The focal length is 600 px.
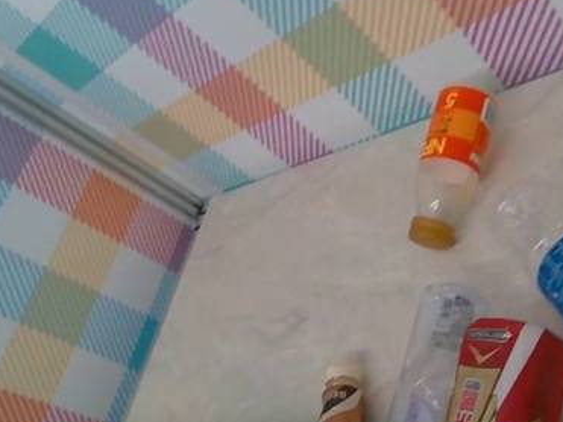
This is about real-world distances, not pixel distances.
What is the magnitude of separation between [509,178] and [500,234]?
6.1 centimetres

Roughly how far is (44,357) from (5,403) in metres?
0.076

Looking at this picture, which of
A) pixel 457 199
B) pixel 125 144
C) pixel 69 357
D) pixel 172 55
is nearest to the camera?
pixel 457 199

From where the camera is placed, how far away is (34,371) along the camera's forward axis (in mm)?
856

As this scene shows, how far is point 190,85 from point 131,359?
0.439 m

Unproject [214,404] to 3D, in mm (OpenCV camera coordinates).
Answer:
(-77, 226, 693)

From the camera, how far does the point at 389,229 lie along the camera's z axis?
62.1cm

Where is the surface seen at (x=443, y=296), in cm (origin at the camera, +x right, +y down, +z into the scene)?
(12.7, 6.7, 45.2)

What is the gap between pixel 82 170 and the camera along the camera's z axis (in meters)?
0.963

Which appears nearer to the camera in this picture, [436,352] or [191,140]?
[436,352]

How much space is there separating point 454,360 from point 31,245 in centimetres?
67.4

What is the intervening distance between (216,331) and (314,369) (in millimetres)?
211

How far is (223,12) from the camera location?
2.161ft

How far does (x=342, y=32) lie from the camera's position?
62.7 centimetres

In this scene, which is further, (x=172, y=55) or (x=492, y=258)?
(x=172, y=55)

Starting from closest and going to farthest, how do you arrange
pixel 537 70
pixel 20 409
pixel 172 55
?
1. pixel 537 70
2. pixel 172 55
3. pixel 20 409

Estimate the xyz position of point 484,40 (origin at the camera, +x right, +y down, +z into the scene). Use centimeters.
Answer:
(19.8, -16.6, 57.3)

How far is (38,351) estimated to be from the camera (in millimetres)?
865

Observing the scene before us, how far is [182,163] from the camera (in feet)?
3.163

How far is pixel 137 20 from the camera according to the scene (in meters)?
0.713

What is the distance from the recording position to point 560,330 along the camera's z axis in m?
0.415

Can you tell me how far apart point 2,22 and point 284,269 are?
462 millimetres

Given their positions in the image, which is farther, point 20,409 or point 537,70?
point 20,409
